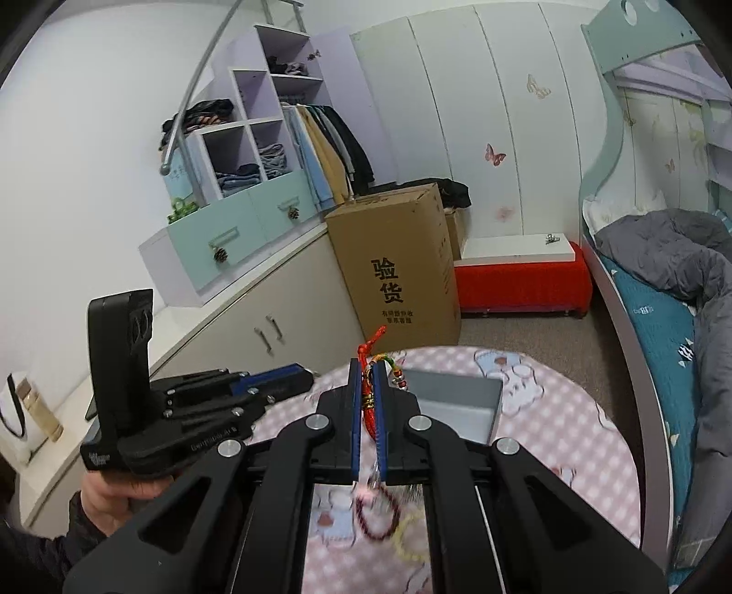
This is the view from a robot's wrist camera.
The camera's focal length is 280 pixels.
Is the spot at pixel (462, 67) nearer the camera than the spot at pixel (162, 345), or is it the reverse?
It's the spot at pixel (162, 345).
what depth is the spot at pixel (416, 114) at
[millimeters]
1363 millimeters, roughly.
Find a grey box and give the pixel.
(458, 402)
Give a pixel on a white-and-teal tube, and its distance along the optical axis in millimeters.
I can't see the white-and-teal tube here.
